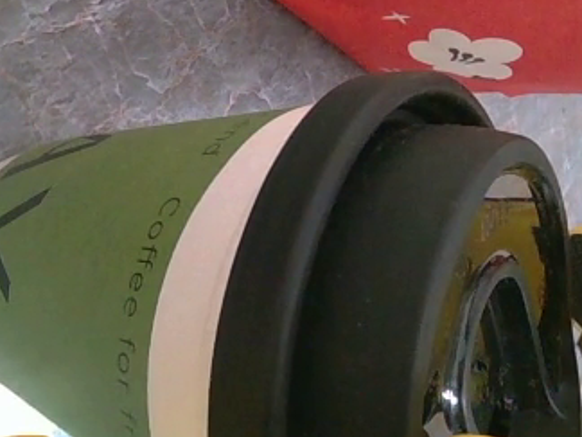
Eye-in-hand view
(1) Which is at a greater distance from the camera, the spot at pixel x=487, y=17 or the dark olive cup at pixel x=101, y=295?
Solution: spot at pixel x=487, y=17
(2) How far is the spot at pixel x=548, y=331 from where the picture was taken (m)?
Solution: 0.128
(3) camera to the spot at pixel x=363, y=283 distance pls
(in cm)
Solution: 8.2
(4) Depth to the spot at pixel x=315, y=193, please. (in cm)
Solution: 8.2
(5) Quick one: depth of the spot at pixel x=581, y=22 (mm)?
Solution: 202
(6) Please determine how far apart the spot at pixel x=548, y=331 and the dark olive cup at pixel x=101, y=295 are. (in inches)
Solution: 3.1
